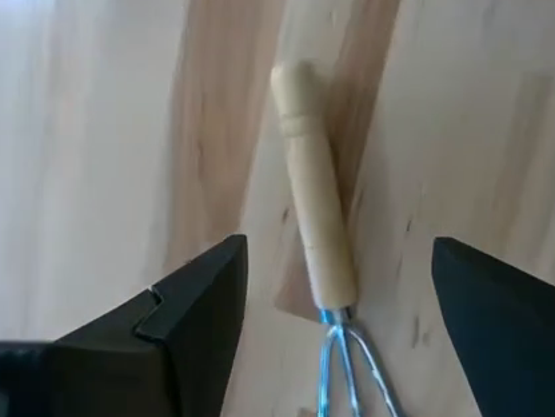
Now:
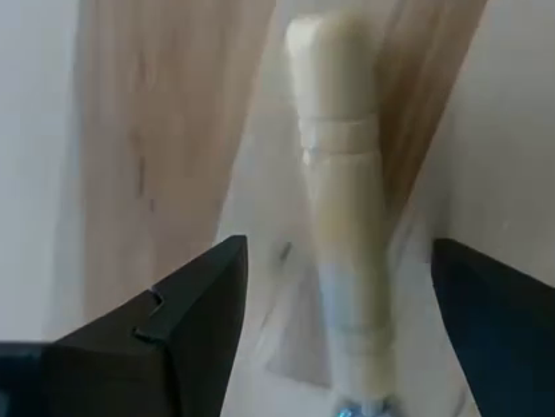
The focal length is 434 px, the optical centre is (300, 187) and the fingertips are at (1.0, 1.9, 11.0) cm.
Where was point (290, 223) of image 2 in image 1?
[285, 196]
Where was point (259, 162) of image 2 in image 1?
[267, 159]
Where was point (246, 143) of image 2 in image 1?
[259, 147]
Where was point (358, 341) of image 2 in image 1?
[327, 268]
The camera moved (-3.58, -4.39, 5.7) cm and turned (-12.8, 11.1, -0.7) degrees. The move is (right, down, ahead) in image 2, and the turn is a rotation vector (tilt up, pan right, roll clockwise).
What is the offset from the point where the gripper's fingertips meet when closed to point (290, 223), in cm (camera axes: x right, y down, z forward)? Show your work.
Match in image 1: (285, 196)
Lens distortion: small
Without the rotation = (285, 196) rotated by (12.8, -11.1, 0.7) degrees = (198, 96)
Parallax in y = 96 - 223 = -127 px
Pixels from centre = 96 - 187 = -91 px
Depth = (focal length * move down - pixels from centre * move ahead) / parallax = (434 * (-4.39) - (-91) * 5.7) / (-127) = (-1905.26 - (-518.7)) / (-127) = -1386.56 / (-127) = 10.9 cm
Right of the camera = (x - centre x) * depth / focal length = (290 - 300) * 10.9 / 434 = -0.3 cm
Down from the camera = (y - centre y) * depth / focal length = (223 - 187) * 10.9 / 434 = 0.9 cm
Offset = (right, down, depth) - fingertips = (-0.3, 0.9, 10.9) - (1.0, 1.9, 11.0) = (-1.3, -1.0, -0.1) cm
Would the fingertips close on that exact spot? yes
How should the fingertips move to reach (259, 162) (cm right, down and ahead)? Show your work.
Match in image 1: (267, 159)
Lens distortion: small
Without the rotation = (267, 159) rotated by (12.8, -11.1, 0.7) degrees = (177, 54)
Parallax in y = 54 - 162 = -108 px
Pixels from centre = 54 - 187 = -133 px
Depth = (focal length * move down - pixels from centre * move ahead) / parallax = (434 * (-4.39) - (-133) * 5.7) / (-108) = (-1905.26 - (-758.1)) / (-108) = -1147.16 / (-108) = 10.6 cm
Right of the camera = (x - centre x) * depth / focal length = (259 - 300) * 10.6 / 434 = -1.0 cm
Down from the camera = (y - centre y) * depth / focal length = (162 - 187) * 10.6 / 434 = -0.6 cm
Offset = (right, down, depth) - fingertips = (-1.0, -0.6, 10.6) - (1.0, 1.9, 11.0) = (-2.0, -2.5, -0.4) cm
Would the fingertips close on that exact spot? no
